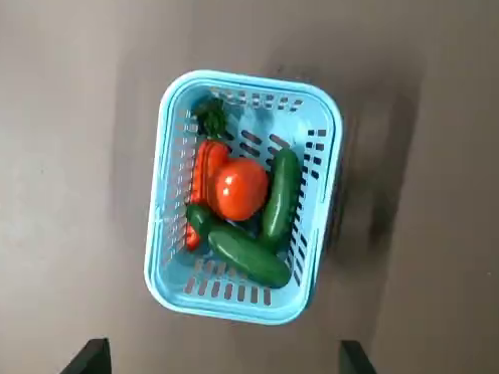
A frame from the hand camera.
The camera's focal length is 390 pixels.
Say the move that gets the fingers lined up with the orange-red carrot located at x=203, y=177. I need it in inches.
2.2 in left; 2.0 in up
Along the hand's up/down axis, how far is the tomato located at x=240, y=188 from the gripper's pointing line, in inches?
1.5 in up
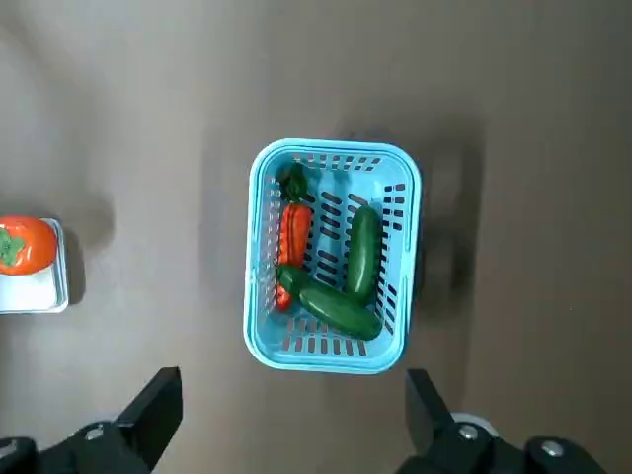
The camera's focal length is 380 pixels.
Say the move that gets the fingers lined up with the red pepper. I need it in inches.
1.1 in left; 0.4 in up
